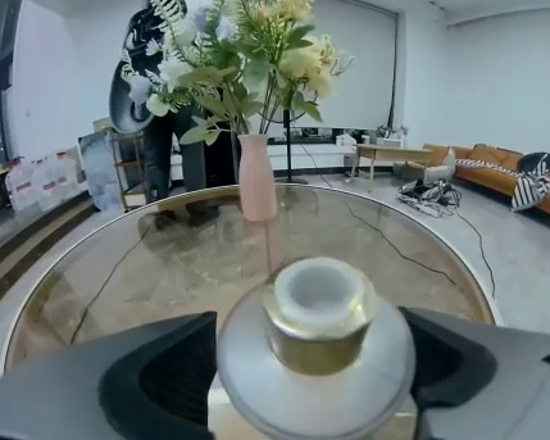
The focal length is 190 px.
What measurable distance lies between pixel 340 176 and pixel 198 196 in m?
2.293

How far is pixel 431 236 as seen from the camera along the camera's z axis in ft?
0.787

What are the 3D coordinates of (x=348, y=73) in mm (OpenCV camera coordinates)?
(933, -2013, 2141)

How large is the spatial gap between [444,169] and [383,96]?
4.768 feet

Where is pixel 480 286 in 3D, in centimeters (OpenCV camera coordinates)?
(22.4, 7.7, 13.8)

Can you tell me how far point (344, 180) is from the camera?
225.1 centimetres

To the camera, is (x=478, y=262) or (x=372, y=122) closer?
(x=478, y=262)

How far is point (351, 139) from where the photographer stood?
2491 mm

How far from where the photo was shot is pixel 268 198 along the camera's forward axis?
31.1 centimetres

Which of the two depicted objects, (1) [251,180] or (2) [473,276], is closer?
(2) [473,276]

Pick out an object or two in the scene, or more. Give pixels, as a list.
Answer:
- clear container (316, 343)
- round glass table (135, 271)

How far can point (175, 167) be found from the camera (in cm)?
219.8

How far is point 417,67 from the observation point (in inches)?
76.59

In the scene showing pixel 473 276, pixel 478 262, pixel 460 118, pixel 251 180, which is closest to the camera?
pixel 473 276

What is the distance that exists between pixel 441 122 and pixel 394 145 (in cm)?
171.5

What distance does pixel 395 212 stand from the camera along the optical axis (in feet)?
1.055

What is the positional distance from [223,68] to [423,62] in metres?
3.611

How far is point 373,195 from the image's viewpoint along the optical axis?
5.598ft
